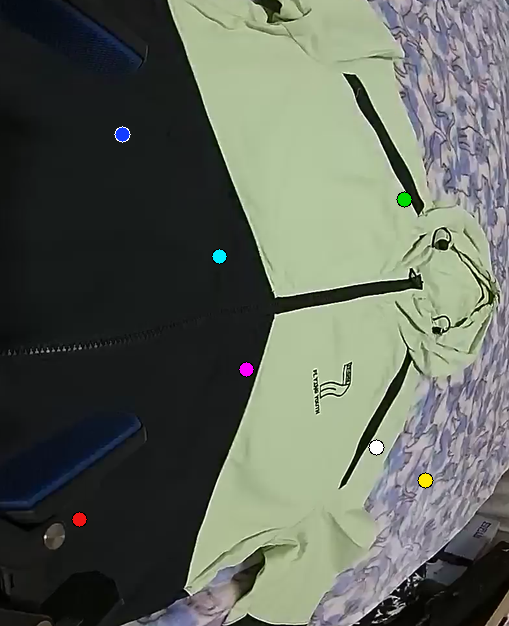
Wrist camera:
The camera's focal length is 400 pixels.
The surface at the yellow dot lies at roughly 25.7 inches from the camera.
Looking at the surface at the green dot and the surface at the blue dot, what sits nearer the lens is the surface at the blue dot.
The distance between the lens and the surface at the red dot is 9.8 inches.
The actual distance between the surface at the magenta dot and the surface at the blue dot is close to 8.5 inches.
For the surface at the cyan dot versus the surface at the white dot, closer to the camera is the surface at the cyan dot.
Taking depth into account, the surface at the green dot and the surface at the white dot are 13.1 inches apart.
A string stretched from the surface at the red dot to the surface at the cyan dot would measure 9.2 inches.
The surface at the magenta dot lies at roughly 13.7 inches from the camera.
